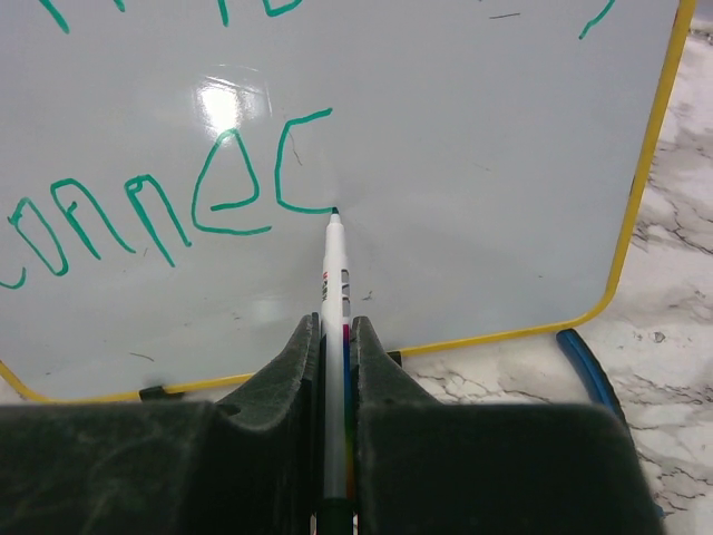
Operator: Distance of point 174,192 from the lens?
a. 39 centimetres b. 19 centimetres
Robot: b
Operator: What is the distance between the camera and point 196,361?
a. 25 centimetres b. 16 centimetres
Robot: a
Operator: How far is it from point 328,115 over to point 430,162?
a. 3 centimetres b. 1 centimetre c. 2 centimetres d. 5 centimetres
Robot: d
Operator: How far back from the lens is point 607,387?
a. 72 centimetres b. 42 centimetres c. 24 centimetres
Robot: c
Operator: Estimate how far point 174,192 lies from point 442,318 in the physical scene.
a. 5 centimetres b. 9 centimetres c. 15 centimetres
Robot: c
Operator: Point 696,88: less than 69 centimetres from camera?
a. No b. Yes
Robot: b
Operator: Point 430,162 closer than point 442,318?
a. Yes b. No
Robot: a
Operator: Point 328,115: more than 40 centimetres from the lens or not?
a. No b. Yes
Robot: a
